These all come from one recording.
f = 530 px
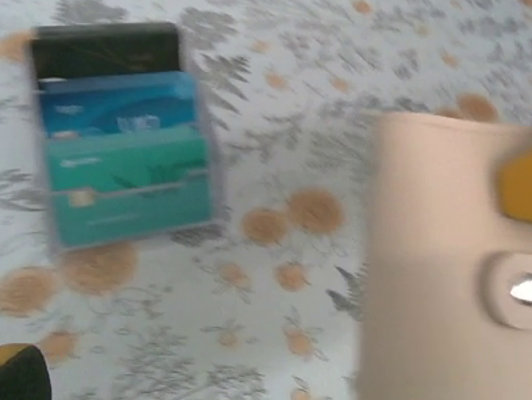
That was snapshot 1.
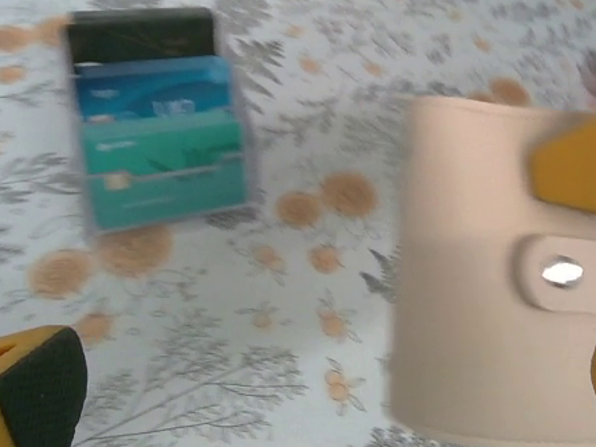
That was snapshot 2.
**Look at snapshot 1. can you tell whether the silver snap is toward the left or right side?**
right

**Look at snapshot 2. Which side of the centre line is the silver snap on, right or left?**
right

